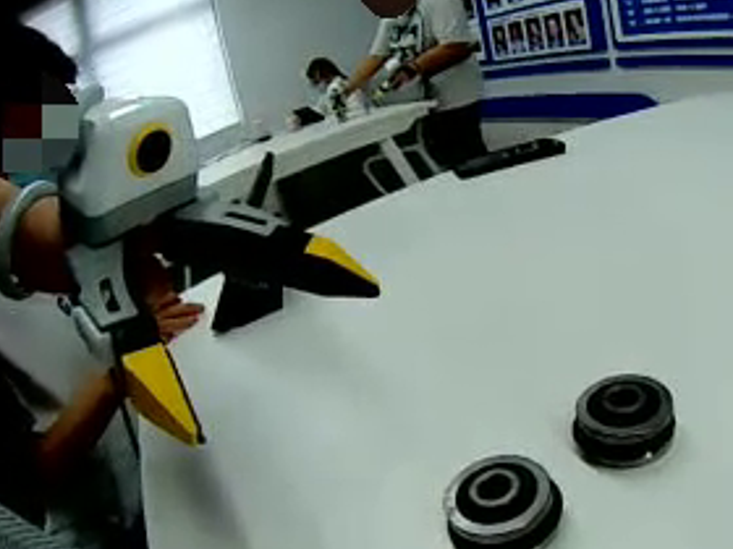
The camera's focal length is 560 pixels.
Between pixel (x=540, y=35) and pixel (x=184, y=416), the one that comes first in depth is pixel (x=184, y=416).
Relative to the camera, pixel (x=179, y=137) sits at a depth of 11.1 inches.
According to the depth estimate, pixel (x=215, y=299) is 23.5 inches from the camera.
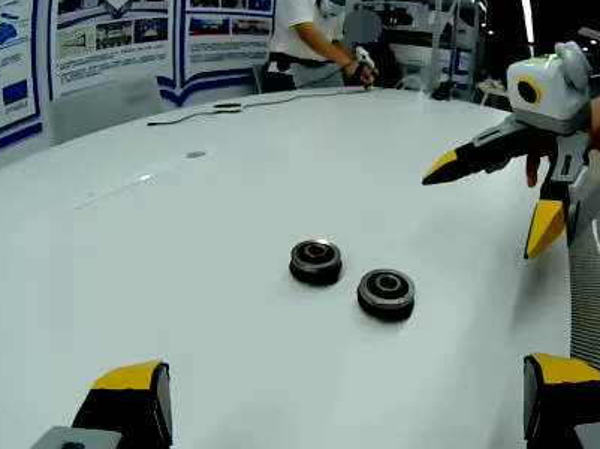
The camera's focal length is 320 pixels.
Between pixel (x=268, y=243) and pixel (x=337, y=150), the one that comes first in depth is pixel (x=268, y=243).
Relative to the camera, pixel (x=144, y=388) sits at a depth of 3.3 inches.
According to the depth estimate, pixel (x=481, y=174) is 18.9 inches from the camera.
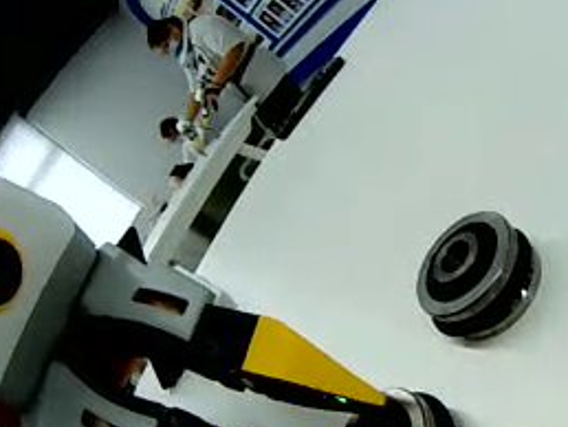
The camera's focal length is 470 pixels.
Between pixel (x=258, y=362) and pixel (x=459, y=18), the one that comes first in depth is pixel (x=258, y=362).
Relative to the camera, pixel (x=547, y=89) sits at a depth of 7.5 inches.
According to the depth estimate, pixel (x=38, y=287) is 5.8 inches from the camera.
